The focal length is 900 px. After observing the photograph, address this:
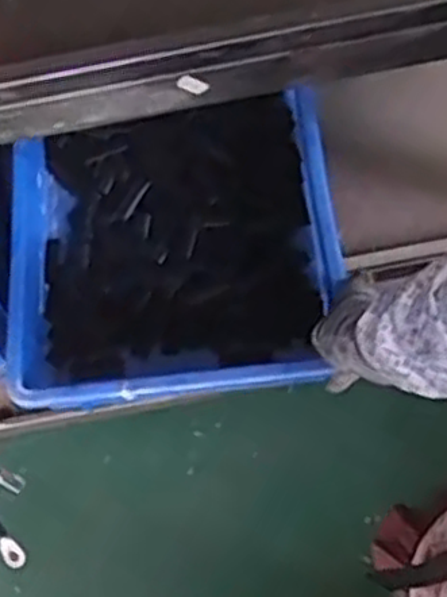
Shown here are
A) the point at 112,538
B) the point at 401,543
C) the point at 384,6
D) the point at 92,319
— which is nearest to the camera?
the point at 384,6

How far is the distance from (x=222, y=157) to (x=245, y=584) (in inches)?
26.96

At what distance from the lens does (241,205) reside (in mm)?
872

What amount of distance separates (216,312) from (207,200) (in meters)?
0.11

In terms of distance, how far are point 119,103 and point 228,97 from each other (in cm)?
6.3

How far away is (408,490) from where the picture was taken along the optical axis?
51.80 inches

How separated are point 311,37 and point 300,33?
0.034ft

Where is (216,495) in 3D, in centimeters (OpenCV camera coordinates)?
(-1.1, 29.0, 134.9)

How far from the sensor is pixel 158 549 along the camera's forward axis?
1301mm

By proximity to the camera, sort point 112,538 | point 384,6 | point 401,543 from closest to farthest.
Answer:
1. point 384,6
2. point 401,543
3. point 112,538

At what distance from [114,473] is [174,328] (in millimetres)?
575

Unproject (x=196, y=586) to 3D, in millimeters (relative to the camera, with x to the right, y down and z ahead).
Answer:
(-39, 403, 1280)

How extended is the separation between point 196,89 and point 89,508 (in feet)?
3.09

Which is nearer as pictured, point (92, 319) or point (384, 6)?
point (384, 6)

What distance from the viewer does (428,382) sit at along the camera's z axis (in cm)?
60.6

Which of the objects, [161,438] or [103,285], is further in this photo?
[161,438]

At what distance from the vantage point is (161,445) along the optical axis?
137.0 centimetres

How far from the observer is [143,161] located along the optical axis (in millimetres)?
878

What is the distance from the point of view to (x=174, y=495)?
134.6 cm

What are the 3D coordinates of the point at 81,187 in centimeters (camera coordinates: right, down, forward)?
(-14.3, -11.3, 89.7)

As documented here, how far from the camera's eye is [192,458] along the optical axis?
4.481ft

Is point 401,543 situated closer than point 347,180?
Yes

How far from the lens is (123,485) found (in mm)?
1342
